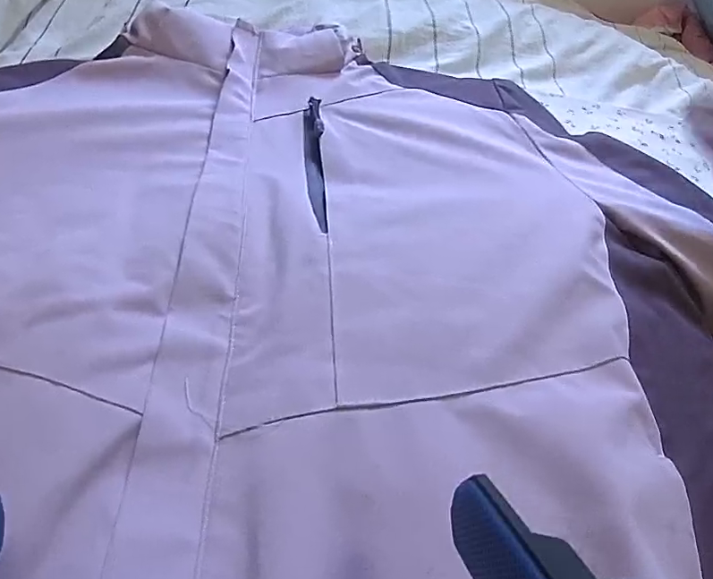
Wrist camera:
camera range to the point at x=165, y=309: 22.1cm.
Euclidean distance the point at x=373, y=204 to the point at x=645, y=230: 17.1cm.
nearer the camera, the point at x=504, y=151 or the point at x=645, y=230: The point at x=645, y=230.
